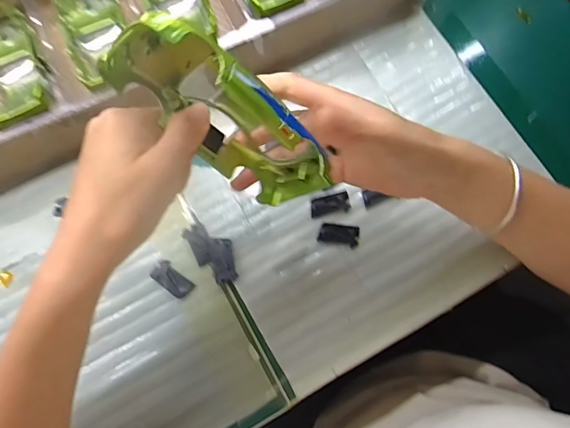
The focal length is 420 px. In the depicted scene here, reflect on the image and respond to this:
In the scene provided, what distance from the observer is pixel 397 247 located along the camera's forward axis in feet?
1.13

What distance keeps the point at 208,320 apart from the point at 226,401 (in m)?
0.06

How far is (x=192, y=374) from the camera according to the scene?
329 mm

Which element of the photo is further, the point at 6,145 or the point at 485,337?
the point at 485,337

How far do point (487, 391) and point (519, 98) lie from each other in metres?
0.28

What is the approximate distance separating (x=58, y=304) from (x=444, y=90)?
34.0 cm

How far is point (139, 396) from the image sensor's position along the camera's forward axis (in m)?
0.32

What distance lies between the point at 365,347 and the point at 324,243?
0.09 meters

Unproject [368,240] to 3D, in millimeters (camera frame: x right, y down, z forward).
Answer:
(68, 22, 347)

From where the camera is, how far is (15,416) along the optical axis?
21.8 centimetres

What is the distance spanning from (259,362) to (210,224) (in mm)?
117

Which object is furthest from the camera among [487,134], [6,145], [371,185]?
[487,134]

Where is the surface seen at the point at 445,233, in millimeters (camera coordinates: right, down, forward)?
(131, 16, 345)

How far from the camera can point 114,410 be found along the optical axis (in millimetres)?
317

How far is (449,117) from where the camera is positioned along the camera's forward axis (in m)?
0.37

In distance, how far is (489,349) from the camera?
50.4cm

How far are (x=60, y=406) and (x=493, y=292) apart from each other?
0.46 metres

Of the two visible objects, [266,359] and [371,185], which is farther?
[266,359]

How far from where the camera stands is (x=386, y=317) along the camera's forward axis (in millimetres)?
334

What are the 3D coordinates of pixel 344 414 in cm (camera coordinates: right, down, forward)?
(5.9, 19.8, 41.8)

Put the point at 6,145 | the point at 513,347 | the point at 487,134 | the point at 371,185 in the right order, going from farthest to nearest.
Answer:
the point at 513,347, the point at 487,134, the point at 6,145, the point at 371,185

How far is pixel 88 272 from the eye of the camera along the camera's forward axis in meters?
0.21

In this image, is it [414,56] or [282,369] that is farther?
[414,56]
